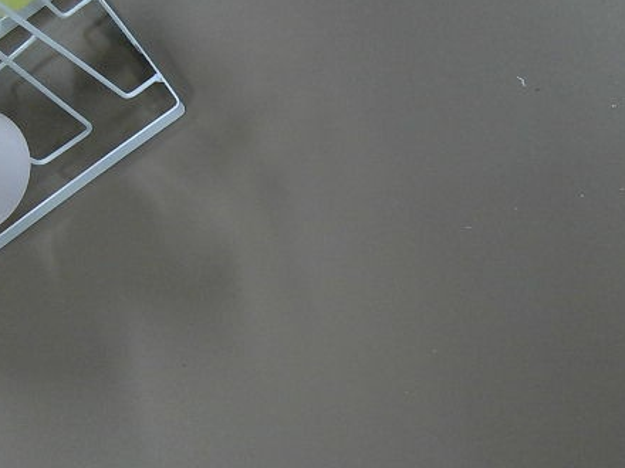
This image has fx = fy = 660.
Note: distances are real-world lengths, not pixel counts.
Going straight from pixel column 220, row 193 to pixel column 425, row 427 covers 196 mm.
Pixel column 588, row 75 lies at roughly 429 mm from the camera.
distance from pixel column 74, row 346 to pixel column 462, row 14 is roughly 337 mm
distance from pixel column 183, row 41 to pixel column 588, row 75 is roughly 273 mm
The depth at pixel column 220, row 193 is 436 mm.
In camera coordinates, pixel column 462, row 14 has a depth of 444 mm.
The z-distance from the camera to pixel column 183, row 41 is 458 mm.
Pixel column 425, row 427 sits 398 mm from the camera.
